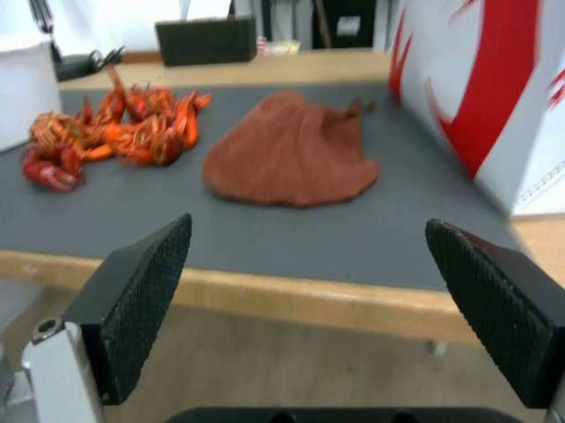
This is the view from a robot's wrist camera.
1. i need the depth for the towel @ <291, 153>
It's about 25.5 centimetres away.
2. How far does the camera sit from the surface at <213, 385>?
97.2 centimetres, roughly.
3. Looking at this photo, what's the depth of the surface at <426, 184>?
Maybe 26.6 centimetres.
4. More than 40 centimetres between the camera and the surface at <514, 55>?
no
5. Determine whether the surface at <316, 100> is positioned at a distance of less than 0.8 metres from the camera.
yes
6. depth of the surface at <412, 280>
It's roughly 18.7 centimetres from the lens.
